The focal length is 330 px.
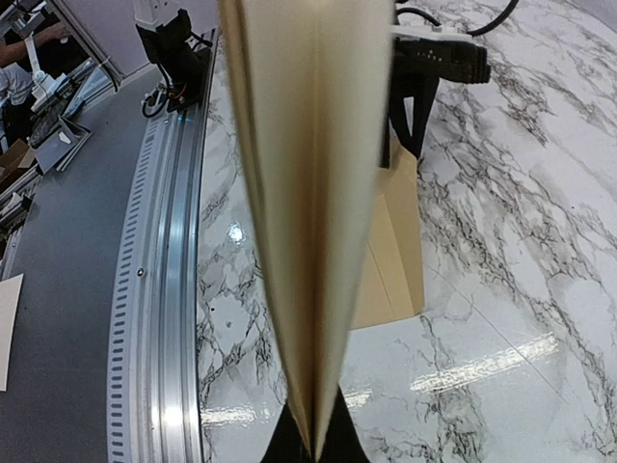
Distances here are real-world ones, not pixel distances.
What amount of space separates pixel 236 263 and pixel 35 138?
5.638 feet

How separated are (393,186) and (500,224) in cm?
10.2

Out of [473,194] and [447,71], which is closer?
[447,71]

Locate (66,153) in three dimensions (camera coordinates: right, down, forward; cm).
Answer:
(-52.5, -16.9, 60.6)

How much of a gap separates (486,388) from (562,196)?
7.33 inches

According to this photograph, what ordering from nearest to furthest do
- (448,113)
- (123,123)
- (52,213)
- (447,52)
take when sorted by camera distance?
(447,52) < (448,113) < (52,213) < (123,123)

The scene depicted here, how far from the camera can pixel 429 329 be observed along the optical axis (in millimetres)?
233

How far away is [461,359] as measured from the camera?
21.3 centimetres

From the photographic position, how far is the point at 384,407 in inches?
8.47

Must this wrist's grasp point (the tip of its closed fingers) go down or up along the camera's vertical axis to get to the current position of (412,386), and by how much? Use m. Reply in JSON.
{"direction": "down", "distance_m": 0.063}

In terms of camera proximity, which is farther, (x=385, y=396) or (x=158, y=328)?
(x=158, y=328)

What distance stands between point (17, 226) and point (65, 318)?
15.96 inches

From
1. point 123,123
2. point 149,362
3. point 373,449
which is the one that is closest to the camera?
point 373,449

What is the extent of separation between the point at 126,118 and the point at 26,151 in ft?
7.816

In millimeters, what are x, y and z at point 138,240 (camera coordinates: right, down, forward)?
(-206, 14, 389)

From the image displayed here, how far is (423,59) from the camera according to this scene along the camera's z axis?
0.605ft

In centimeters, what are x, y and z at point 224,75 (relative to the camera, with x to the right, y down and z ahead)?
(-13.2, -26.6, 52.5)

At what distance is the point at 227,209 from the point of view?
360 millimetres

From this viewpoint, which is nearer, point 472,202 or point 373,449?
point 373,449

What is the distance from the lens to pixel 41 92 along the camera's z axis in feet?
3.225

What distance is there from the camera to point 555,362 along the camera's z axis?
0.184 m

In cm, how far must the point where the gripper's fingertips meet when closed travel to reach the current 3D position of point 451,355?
17.1

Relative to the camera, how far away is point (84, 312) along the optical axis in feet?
1.195

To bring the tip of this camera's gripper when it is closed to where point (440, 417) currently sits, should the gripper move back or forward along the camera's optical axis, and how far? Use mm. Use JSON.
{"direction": "forward", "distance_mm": 105}

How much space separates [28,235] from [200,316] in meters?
0.519

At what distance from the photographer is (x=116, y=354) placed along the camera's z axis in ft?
1.036

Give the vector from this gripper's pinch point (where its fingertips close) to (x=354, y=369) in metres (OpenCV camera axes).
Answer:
(0.040, 0.055, 0.143)
